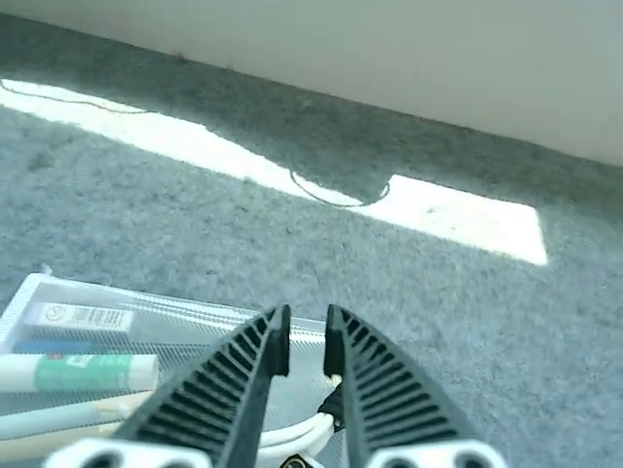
> What's the z-distance of point (502, 274) from the camera (centimetres)? Format: JSON
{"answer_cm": 34.6}
> What distance is point (545, 265) from the camera at (centimetres)? Format: JSON
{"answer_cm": 35.8}
> the depth at point (272, 122) (centimetres)? Format: JSON
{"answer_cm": 44.7}
